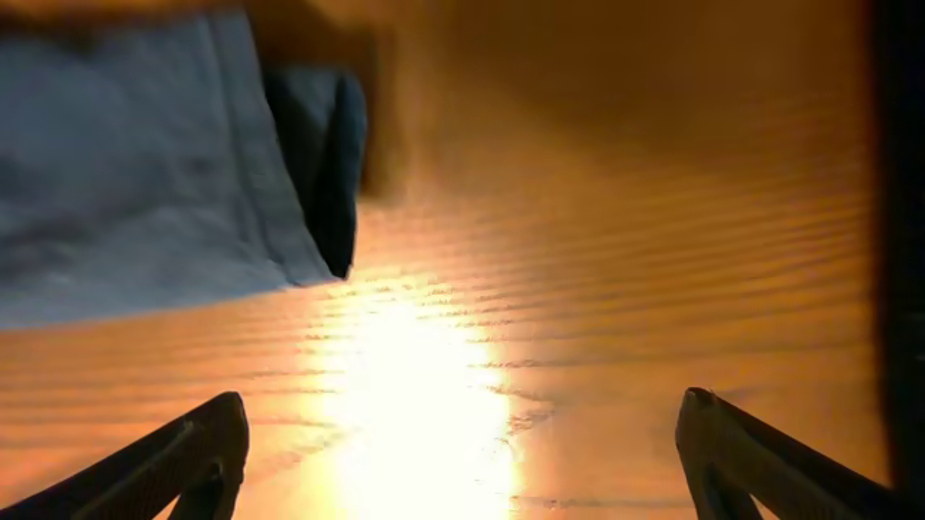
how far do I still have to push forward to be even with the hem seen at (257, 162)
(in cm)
9.1 centimeters
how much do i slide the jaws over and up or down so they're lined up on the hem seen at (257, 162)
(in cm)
7.1 centimeters to the left, then 3.4 centimeters up
